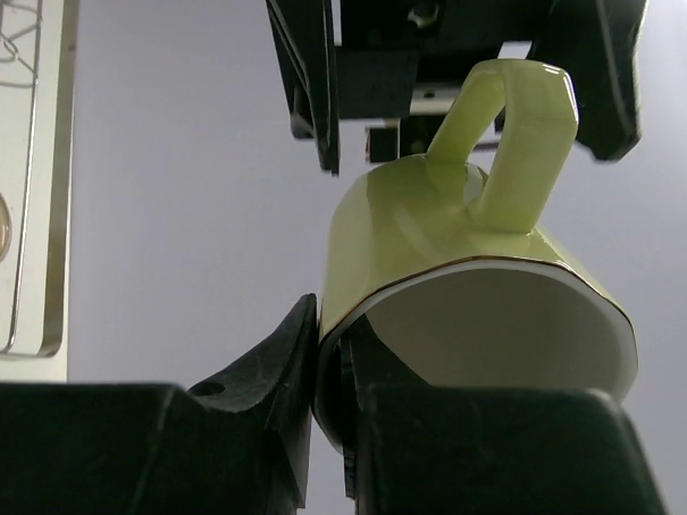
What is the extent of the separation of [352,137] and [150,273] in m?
0.370

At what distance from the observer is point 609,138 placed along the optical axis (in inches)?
4.88

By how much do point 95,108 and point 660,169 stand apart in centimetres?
86.9

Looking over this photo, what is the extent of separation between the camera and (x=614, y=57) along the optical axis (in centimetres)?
12.5

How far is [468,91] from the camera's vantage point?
128mm

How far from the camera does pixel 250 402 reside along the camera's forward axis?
4.0 centimetres

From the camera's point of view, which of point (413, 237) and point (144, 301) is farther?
point (144, 301)

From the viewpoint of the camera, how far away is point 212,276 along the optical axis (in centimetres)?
64.5

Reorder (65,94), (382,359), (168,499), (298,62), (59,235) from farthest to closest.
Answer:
(65,94), (59,235), (298,62), (382,359), (168,499)

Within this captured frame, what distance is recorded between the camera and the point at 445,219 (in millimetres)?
119

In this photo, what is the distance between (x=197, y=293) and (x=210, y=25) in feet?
1.458

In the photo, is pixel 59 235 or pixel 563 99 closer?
pixel 563 99

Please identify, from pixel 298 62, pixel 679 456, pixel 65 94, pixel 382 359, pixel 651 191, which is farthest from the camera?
pixel 651 191

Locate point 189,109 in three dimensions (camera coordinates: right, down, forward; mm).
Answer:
(-242, -232, 693)

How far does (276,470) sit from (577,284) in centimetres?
8.3

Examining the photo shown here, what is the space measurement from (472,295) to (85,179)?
66.4cm

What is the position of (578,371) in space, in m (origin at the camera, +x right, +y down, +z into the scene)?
(0.070, 0.034, 0.133)

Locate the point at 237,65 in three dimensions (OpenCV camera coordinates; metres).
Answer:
(-0.172, -0.314, 0.719)

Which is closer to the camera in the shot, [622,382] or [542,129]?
[542,129]

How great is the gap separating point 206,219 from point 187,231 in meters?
0.032

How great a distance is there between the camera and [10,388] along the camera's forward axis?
0.034 metres

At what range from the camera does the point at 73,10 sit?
0.419 meters

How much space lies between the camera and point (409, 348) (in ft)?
0.526
